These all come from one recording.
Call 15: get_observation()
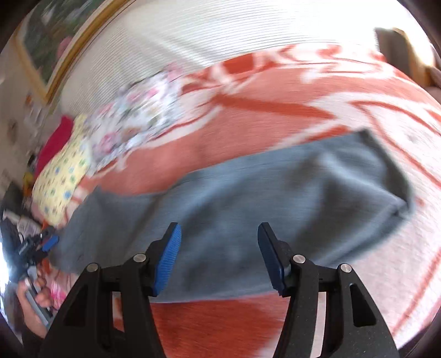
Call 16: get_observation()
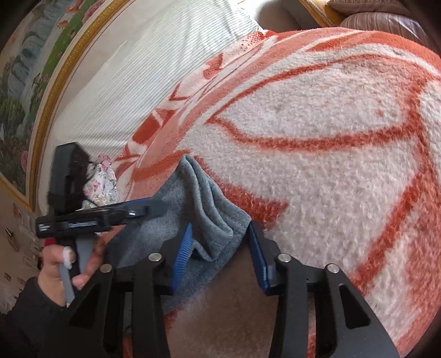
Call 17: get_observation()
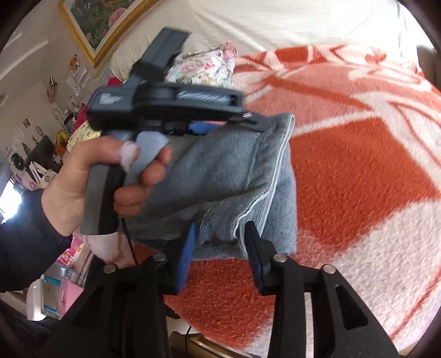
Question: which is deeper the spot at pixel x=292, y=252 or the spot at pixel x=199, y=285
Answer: The spot at pixel x=199, y=285 lies farther out.

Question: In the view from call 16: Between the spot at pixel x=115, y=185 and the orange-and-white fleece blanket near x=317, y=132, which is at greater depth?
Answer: Probably the spot at pixel x=115, y=185.

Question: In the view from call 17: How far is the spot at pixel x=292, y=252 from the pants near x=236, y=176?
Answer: I get 0.086 m.

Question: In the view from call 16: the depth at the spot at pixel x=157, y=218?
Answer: Its depth is about 0.163 m.

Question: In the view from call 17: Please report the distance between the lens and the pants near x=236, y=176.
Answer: It's about 0.155 m away.

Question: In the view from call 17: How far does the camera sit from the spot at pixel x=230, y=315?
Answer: Looks like 0.130 m.

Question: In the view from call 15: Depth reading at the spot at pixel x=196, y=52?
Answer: The camera is 0.437 m from the spot at pixel x=196, y=52.

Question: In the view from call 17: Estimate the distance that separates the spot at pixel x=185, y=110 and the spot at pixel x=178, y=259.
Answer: Just about 0.099 m.

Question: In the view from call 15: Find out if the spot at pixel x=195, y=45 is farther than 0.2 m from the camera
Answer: Yep

